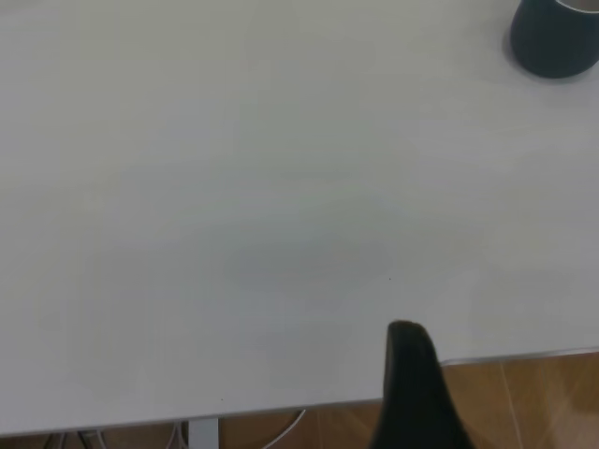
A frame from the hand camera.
Is pixel (336, 50) located more distant from the camera compared to the wooden floor at pixel (523, 402)?
No
Depth reading at pixel (501, 393), in cm? Use a full sentence.
Relative to the camera, pixel (501, 393) sits at a depth of 135.7cm.
What's the z-distance of pixel (533, 183) from the camera, in cm? Use a full sentence.
By my estimate, pixel (533, 183) is 53.0cm from the camera.
